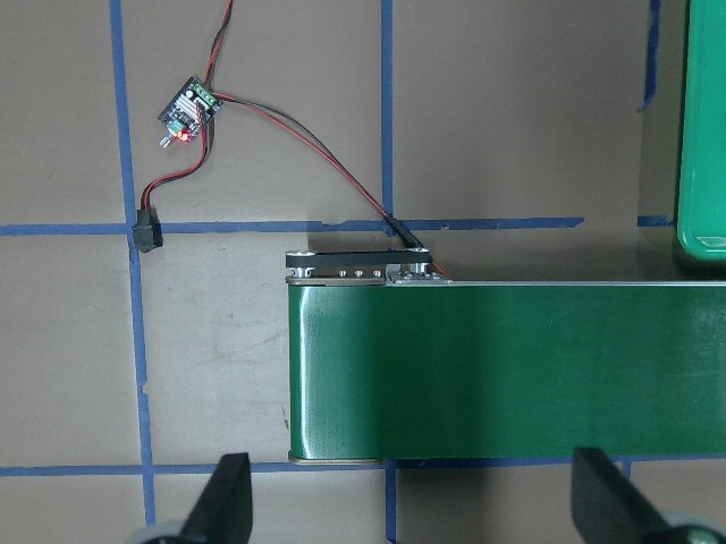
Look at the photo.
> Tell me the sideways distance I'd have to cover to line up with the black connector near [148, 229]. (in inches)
Left: 8in.
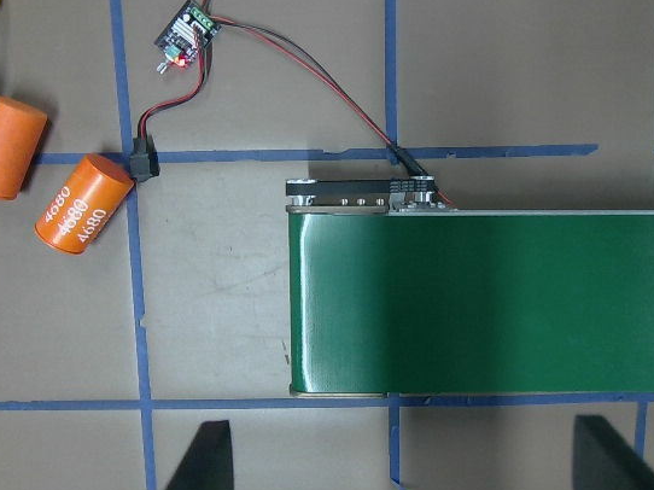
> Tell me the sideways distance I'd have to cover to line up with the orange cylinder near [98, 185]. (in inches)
Left: 9in.
